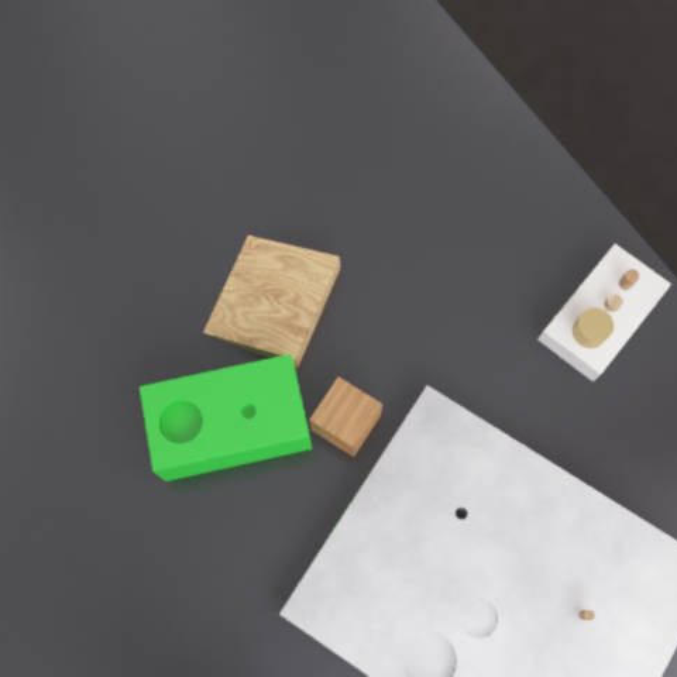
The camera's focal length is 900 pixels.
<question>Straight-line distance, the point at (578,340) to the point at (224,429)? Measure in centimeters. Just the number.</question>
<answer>24.5</answer>
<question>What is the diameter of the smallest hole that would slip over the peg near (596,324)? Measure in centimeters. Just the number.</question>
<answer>2.4</answer>
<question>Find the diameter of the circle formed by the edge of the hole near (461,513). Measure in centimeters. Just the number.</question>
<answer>0.8</answer>
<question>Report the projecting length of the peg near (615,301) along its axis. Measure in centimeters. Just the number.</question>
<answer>0.8</answer>
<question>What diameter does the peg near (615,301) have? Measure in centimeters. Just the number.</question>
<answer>1.1</answer>
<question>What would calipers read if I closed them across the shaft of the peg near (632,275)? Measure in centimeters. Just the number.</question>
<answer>1.0</answer>
